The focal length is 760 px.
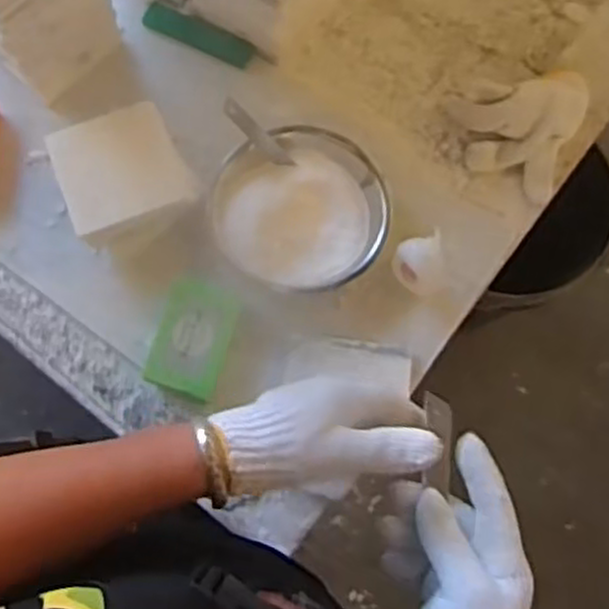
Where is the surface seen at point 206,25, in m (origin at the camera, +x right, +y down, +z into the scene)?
(-0.095, -0.269, 0.710)

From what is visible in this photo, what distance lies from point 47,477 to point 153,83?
426 mm

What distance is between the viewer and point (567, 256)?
4.067ft

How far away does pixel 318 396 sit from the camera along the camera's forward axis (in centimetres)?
48.2

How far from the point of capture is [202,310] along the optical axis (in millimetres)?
612

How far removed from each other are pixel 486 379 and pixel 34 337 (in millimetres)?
978

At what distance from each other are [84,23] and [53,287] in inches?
9.37

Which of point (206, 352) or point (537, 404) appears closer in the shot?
point (206, 352)

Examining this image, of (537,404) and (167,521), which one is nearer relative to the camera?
(167,521)

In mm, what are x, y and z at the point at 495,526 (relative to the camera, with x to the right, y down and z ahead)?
(118, 140, 514)

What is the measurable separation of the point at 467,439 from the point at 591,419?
3.399 feet

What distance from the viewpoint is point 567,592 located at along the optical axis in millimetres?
1401

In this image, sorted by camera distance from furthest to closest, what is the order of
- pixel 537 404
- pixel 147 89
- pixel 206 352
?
pixel 537 404 → pixel 147 89 → pixel 206 352

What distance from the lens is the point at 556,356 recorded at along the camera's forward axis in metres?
1.486

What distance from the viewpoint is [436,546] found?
1.656 feet

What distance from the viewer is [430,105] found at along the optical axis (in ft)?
2.361

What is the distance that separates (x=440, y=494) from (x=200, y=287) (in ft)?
0.784

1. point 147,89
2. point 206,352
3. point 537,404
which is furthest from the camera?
point 537,404

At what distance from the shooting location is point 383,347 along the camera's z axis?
0.643 meters

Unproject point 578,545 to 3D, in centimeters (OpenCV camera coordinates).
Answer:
(46.3, 41.2, 141.4)

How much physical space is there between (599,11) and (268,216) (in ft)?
1.306

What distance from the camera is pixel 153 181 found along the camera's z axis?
626mm
